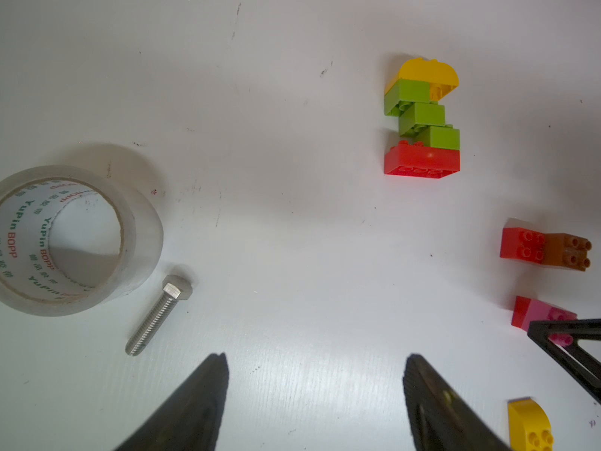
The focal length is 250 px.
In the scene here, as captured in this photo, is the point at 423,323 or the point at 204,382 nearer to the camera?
the point at 204,382

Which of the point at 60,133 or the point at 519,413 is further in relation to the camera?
the point at 519,413

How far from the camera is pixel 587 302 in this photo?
0.907 feet

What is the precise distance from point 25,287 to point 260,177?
0.588 ft

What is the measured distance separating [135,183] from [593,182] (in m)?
0.508

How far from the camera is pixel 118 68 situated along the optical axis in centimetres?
23.2

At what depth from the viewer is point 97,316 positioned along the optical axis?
22.0 cm

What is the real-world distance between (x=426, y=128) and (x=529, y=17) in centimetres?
22.5

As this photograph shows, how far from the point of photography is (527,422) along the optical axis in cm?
24.2

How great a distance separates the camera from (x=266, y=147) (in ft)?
0.799

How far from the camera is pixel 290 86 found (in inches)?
9.82

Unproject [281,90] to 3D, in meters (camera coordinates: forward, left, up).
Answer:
(0.248, 0.018, 0.124)

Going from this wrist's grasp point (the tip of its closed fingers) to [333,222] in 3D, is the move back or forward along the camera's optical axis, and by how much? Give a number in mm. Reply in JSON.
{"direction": "forward", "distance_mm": 152}

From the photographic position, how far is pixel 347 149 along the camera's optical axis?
0.829ft

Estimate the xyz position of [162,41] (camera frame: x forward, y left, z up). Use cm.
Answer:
(23.8, 12.5, 15.8)

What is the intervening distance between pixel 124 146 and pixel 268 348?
0.211 meters

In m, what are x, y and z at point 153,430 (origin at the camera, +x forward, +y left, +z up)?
(0.063, 0.035, -0.046)

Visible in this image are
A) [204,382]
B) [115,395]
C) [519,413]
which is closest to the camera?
[204,382]

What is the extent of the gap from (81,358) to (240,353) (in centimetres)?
12.5

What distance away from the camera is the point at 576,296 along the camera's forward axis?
0.903 feet

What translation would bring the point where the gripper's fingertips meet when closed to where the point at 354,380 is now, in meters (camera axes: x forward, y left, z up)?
(0.146, -0.046, -0.090)

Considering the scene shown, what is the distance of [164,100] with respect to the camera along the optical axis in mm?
235

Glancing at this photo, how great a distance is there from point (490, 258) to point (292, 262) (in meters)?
0.218

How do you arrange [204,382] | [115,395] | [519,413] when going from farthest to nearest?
[519,413]
[115,395]
[204,382]

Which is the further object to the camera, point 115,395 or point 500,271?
point 500,271

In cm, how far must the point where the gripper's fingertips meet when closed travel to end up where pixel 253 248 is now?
15.3

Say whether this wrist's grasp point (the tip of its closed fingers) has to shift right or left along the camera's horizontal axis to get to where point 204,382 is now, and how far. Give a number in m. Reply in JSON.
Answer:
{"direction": "left", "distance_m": 0.036}
